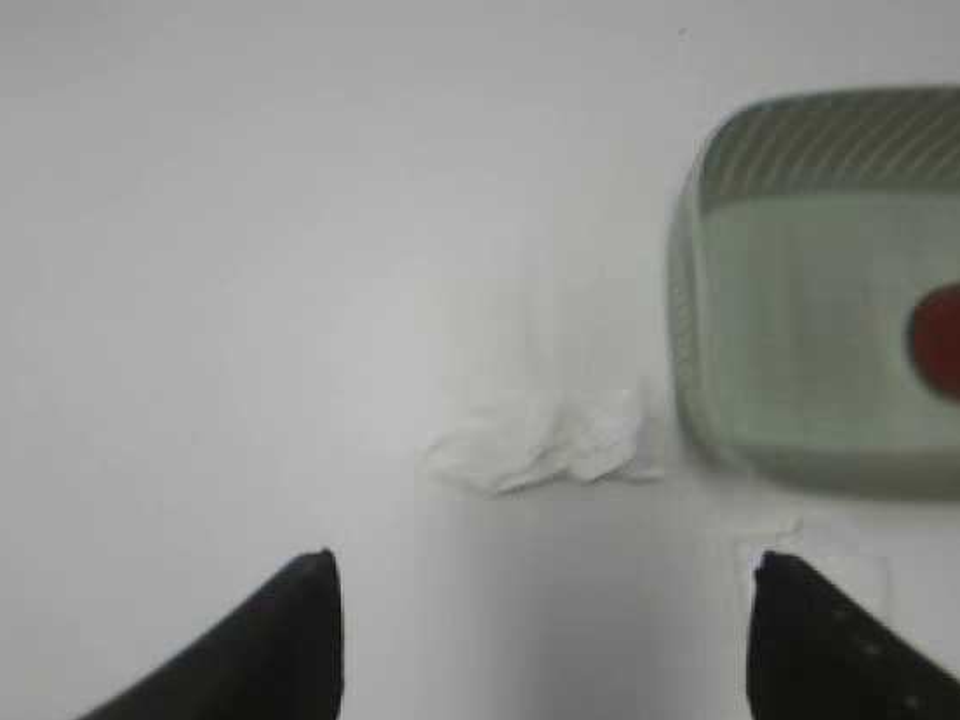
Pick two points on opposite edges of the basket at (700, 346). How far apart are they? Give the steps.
Actual span ≈ 17.7 cm
Edge pixels: (874, 89), (874, 498)
Span in pixels = 498 − 89 = 409 px
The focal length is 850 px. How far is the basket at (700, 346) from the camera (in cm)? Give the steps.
Distance from the camera = focal length × actual span ÷ span in pixels = 850 × 17.7 ÷ 409 = 36.8 cm
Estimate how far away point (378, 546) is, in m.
0.373
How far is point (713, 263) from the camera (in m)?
0.390
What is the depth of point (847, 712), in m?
0.087
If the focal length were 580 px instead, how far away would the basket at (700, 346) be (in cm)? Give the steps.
Distance from the camera = focal length × actual span ÷ span in pixels = 580 × 17.7 ÷ 409 = 25.1 cm
